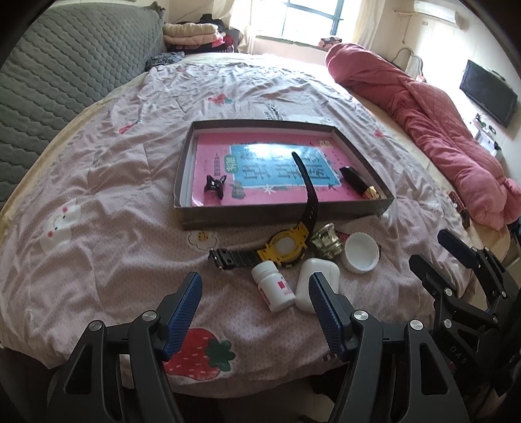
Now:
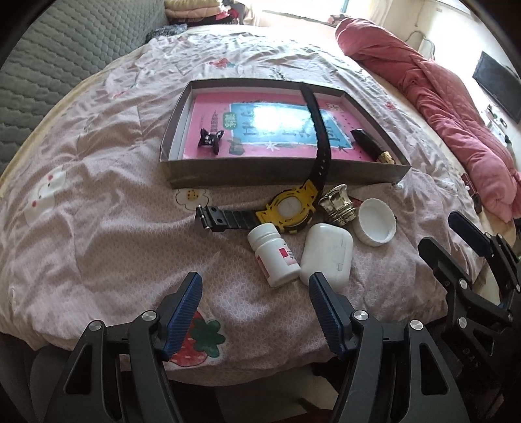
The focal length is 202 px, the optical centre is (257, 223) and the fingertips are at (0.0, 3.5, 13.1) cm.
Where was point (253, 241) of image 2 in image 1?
[256, 276]
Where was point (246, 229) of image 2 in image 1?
[250, 266]
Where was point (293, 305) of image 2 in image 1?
[291, 326]
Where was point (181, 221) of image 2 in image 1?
[196, 260]
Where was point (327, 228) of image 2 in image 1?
[317, 262]
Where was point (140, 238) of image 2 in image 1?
[160, 274]
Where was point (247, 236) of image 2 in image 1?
[251, 271]
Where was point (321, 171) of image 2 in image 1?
[311, 216]
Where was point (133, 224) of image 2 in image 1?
[153, 261]
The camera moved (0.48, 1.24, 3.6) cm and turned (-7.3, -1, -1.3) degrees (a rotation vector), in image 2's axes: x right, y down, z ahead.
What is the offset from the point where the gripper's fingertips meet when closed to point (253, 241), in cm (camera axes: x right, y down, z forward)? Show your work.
Same point in image 1: (256, 276)
Lens distortion: small
Without the rotation = (256, 276) rotated by (7.3, 1, 1.3) degrees = (259, 249)
Shift in y = 249 - 241 = 8 px, too small to triangulate
Depth by eye ≈ 16.0 cm
Right of the camera = (x - centre x) * depth / focal length = (253 - 257) * 16.0 / 202 = -0.3 cm
Down from the camera = (y - centre y) * depth / focal length = (241 - 223) * 16.0 / 202 = 1.4 cm
From the fingertips = (right, down, depth) - fingertips = (-0.3, 1.4, 16.0) - (0.0, 3.5, 13.1) = (-0.3, -2.1, 2.9) cm
Would the fingertips close on that exact spot? no
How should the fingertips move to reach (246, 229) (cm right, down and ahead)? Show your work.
Same point in image 1: (250, 266)
Lens distortion: small
Without the rotation = (250, 266) rotated by (7.3, 1, 1.3) degrees = (253, 240)
Shift in y = 240 - 229 = 11 px
Pixels from centre = 240 - 223 = 17 px
Depth = (focal length * move down - pixels from centre * move ahead) / shift = (202 * 1.24 - 17 * 3.6) / 11 = (250.48 - 61.2) / 11 = 189.28 / 11 = 17.2 cm
Right of the camera = (x - centre x) * depth / focal length = (246 - 257) * 17.2 / 202 = -0.9 cm
Down from the camera = (y - centre y) * depth / focal length = (229 - 223) * 17.2 / 202 = 0.5 cm
From the fingertips = (right, down, depth) - fingertips = (-0.9, 0.5, 17.2) - (0.0, 3.5, 13.1) = (-0.9, -3.0, 4.1) cm
Would the fingertips close on that exact spot? no
